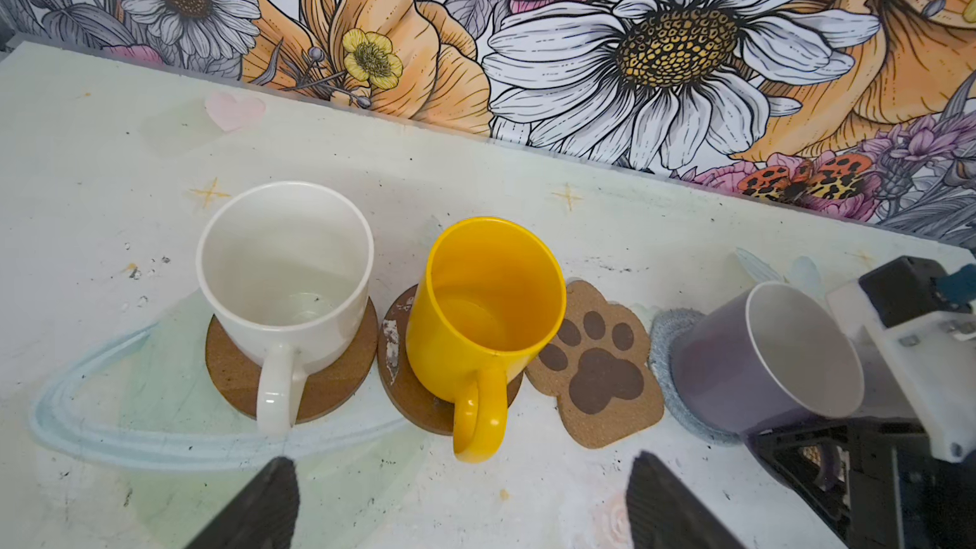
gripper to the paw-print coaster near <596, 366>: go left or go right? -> Right.
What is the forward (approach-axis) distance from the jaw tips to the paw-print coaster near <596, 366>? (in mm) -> 200 mm in the pointing direction.
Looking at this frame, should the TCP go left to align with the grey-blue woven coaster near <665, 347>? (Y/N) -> N.
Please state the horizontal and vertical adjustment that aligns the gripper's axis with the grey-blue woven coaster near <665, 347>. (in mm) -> The gripper should go 175 mm right and 153 mm down.
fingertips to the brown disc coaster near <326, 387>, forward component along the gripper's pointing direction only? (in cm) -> Around 15.0 cm forward.
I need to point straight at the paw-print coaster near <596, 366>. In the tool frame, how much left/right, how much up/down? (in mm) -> The alignment correction needed for the paw-print coaster near <596, 366> in the gripper frame is 108 mm right and 149 mm down.
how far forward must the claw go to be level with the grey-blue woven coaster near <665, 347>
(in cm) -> Around 22.5 cm to go.
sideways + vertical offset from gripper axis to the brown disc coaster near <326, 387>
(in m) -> The sideways and vertical offset from the gripper's axis to the brown disc coaster near <326, 387> is 0.088 m left and 0.118 m down.
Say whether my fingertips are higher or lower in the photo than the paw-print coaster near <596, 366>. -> In the photo, the fingertips appear lower than the paw-print coaster near <596, 366>.
